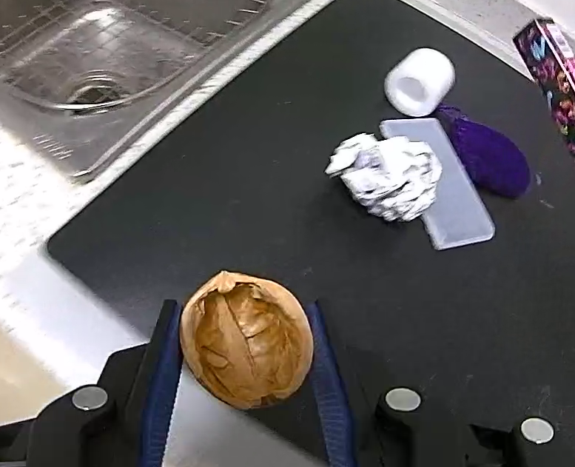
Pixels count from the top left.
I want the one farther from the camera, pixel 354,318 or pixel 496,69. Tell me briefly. Probably pixel 496,69.
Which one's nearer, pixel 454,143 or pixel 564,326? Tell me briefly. Pixel 564,326 is closest.
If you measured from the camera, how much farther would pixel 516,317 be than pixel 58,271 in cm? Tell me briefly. by 5.4 centimeters
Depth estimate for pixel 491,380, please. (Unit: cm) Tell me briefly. 25.0 centimeters, roughly.
